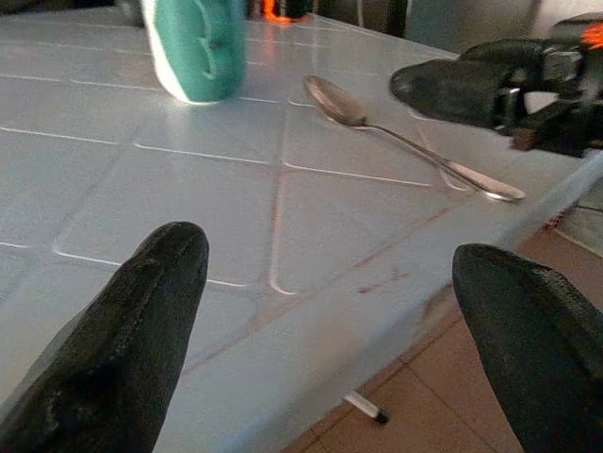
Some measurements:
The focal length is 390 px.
### From this vantage point, how far off is the spot at pixel (284, 326)? Give it in m.
0.158

### Which object has the greater depth, the spot at pixel (448, 184) or the spot at pixel (491, 110)?
spot at pixel (448, 184)

### If I drew a straight line from the spot at pixel (491, 110) to the spot at pixel (360, 331), how long would it be? Give it in m.
0.120

### Between the spot at pixel (200, 163) and the spot at pixel (55, 78), which is nearer the lens?
spot at pixel (200, 163)

### What's the camera depth reading for the spot at pixel (360, 331)? Give it in m.
0.159

